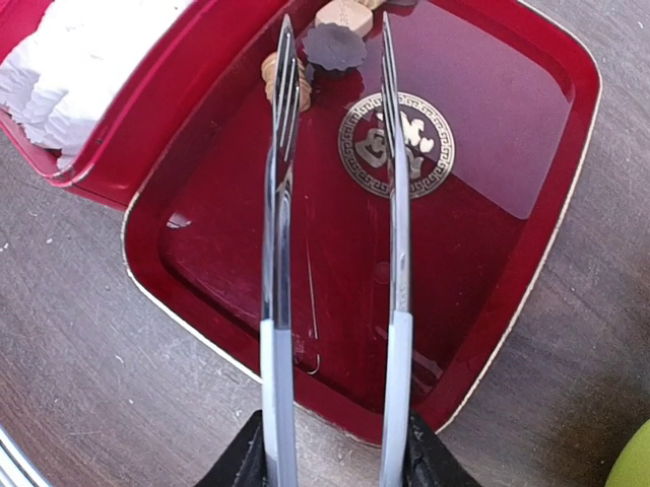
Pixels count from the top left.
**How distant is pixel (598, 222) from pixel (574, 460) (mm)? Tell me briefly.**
134 mm

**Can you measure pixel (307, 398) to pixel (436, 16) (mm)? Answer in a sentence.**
That's roughly 209 mm.

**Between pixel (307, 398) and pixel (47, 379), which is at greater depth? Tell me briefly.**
Pixel (47, 379).

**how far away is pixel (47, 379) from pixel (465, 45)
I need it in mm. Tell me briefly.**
approx 317 mm

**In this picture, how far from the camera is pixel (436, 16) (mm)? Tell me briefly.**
Roughly 165 mm.

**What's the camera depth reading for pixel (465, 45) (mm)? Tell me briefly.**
Estimated at 161 mm.

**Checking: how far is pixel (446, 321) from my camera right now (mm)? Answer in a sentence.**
It's 144 mm away.

